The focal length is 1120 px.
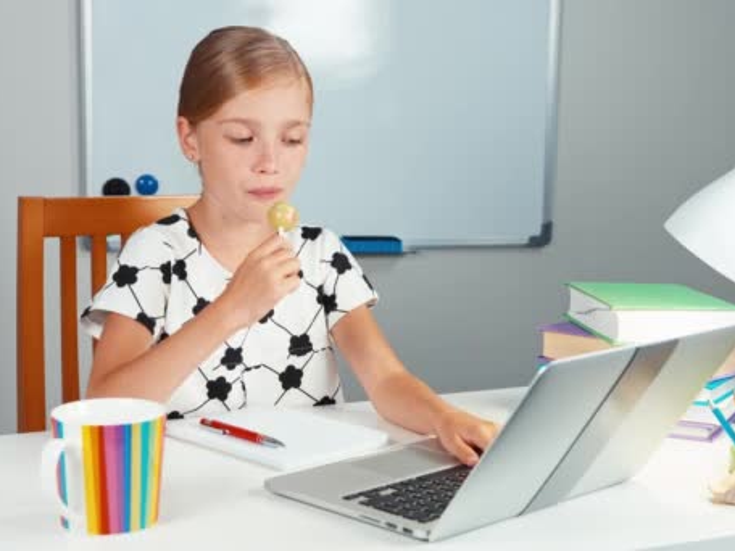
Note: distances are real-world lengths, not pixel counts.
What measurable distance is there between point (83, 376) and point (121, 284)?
123 cm

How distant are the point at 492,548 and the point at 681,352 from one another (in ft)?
0.75

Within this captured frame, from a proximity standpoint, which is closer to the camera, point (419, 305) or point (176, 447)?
point (176, 447)

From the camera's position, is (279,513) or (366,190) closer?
(279,513)

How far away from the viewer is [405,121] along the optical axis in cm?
269

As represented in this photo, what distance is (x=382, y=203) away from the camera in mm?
2694

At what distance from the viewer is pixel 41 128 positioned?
7.95 feet

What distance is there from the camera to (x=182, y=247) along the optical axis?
1416 millimetres

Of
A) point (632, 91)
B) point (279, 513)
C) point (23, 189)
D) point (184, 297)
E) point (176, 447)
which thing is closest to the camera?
point (279, 513)

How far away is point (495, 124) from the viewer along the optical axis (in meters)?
2.79

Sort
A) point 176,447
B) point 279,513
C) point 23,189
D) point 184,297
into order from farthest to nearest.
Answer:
point 23,189, point 184,297, point 176,447, point 279,513

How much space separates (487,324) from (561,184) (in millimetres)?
408

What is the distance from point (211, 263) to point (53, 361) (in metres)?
1.22

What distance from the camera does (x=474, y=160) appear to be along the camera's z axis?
2782mm

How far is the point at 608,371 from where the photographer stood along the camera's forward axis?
843 mm

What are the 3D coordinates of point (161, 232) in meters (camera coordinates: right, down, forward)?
(-0.26, -0.05, 1.42)

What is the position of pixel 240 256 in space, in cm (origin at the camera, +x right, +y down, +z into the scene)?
(-16, -2, 142)

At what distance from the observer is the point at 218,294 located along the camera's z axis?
1.41m

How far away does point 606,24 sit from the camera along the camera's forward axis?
9.38ft

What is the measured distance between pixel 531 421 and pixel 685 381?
23 cm

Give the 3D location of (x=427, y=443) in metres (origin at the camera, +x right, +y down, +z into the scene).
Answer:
(0.06, 0.17, 1.14)

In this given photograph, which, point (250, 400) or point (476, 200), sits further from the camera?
point (476, 200)

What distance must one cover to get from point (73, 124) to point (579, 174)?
1.26 m
